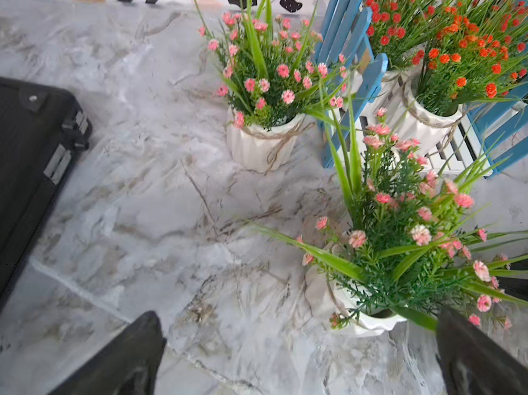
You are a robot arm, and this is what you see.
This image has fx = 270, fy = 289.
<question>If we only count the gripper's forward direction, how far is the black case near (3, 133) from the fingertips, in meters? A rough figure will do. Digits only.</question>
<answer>0.17</answer>
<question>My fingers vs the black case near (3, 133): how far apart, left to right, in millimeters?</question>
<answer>263 to the left</answer>
